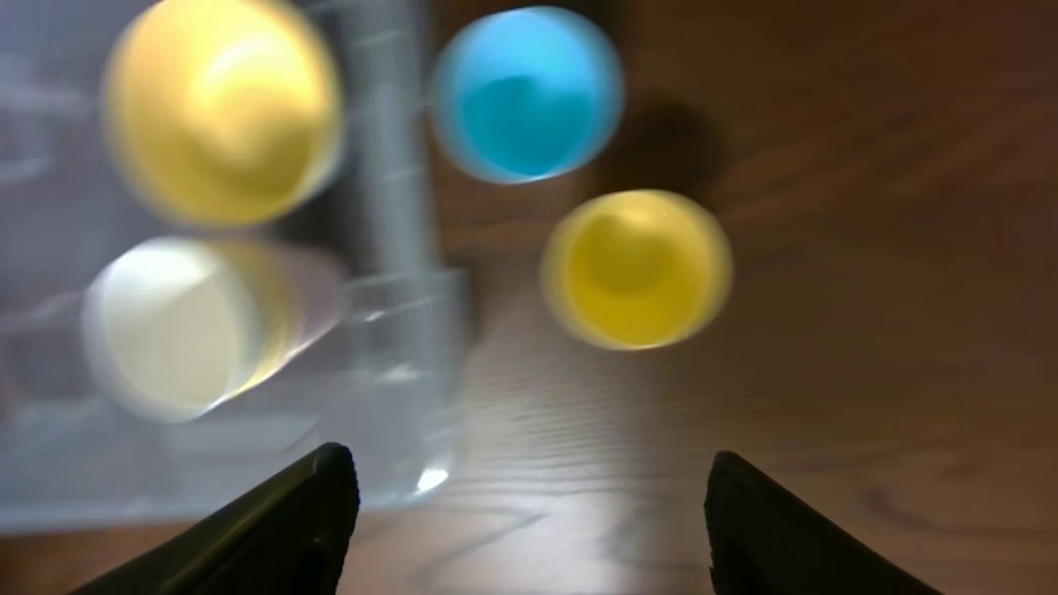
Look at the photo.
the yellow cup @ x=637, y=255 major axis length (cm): 11.5
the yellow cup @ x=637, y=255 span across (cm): 7.3
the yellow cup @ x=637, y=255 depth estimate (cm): 26.2
